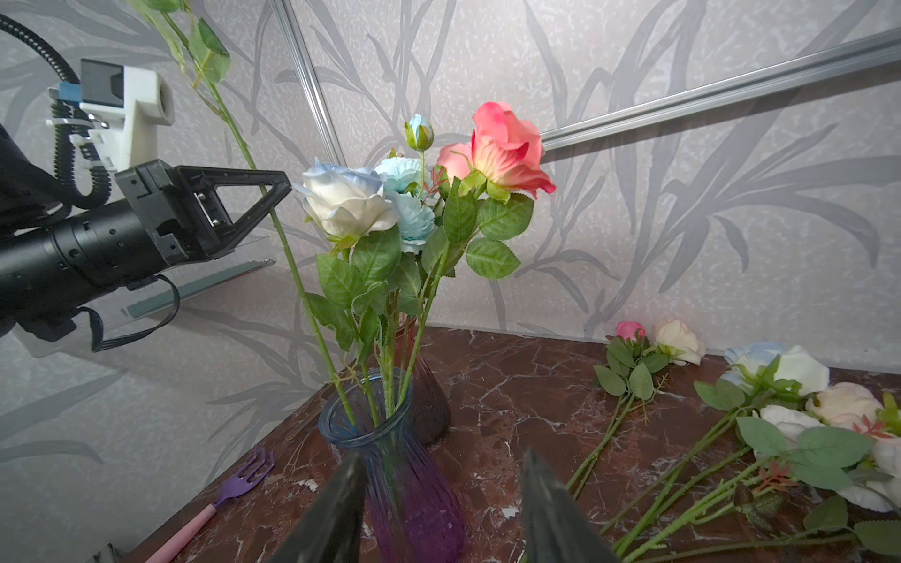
If the thin green stem located at (793, 542) rolls and bumps the vase located at (414, 513), does the vase located at (414, 513) get pushed right or left as the camera sees it?

left

In the camera's view, should the gripper head left or right to get from the vase located at (414, 513) to the thin green stem located at (793, 542)?

right

